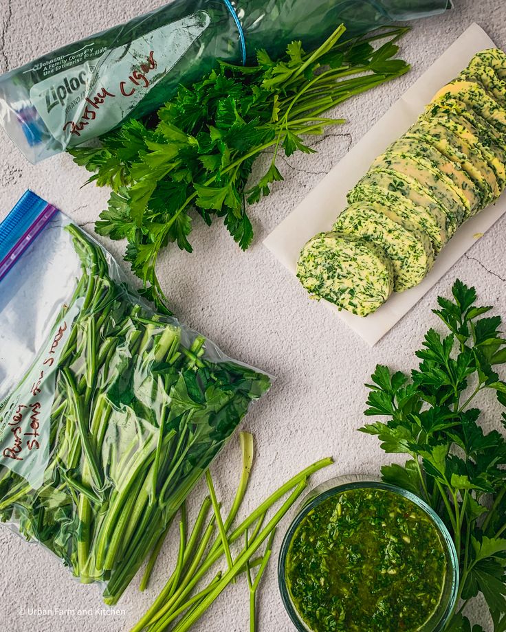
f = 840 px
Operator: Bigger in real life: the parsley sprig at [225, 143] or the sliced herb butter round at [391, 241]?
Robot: parsley sprig
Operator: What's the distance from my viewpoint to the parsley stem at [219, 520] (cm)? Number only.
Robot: 52.5
